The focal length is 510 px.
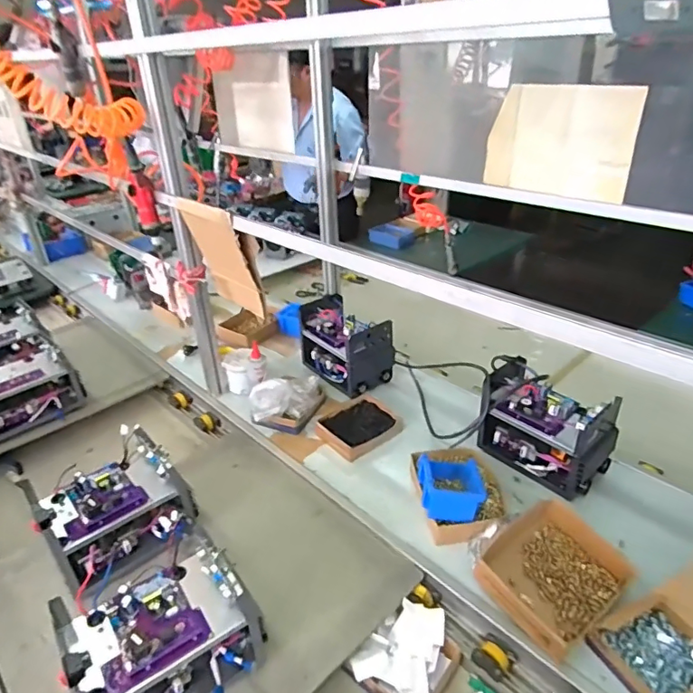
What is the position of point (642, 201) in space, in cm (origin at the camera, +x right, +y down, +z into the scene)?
(54.7, -26.8, 94.8)

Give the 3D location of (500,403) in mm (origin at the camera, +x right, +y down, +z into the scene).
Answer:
(342, 127, 1137)

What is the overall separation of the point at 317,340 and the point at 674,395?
964 millimetres

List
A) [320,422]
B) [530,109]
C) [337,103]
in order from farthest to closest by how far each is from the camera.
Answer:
[337,103] → [320,422] → [530,109]

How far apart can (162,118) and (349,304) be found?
118.3 centimetres

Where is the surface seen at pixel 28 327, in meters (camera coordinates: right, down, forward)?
(-1.029, -0.063, 1.662)

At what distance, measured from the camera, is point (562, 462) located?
112.1 cm

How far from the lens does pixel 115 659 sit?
0.694 meters

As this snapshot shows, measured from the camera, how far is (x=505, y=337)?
1894mm

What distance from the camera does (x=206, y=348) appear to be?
4.716 feet

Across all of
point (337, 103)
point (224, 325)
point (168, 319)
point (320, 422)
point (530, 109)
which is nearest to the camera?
point (530, 109)

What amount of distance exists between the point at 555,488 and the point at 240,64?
5.130 ft

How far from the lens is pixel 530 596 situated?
2.855 feet

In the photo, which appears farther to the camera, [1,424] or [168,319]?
[168,319]

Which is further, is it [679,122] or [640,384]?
[640,384]

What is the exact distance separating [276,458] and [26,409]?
73.5cm

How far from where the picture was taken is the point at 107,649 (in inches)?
27.77

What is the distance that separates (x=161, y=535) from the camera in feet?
3.247

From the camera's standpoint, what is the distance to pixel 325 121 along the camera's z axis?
4.661 ft

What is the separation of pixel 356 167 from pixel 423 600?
1.101 m

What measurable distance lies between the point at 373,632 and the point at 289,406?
0.605 metres

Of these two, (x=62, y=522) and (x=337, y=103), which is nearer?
(x=62, y=522)

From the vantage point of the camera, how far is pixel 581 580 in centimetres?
91.2
